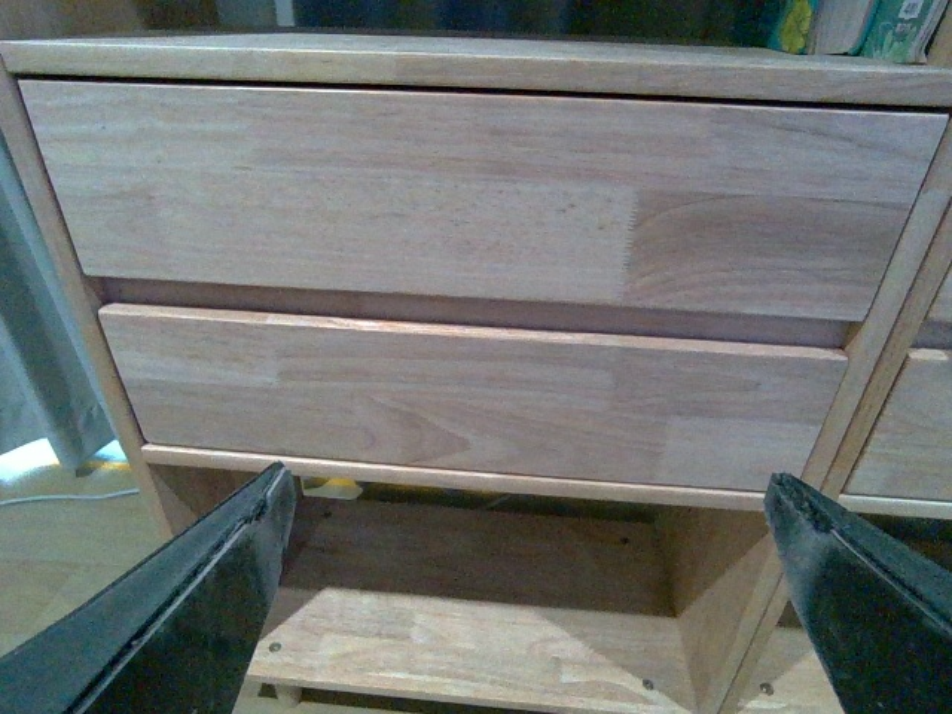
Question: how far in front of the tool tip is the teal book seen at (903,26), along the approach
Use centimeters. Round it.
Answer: 34

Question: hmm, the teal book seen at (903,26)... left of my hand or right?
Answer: right

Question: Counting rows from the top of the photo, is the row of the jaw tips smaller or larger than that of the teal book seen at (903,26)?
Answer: larger

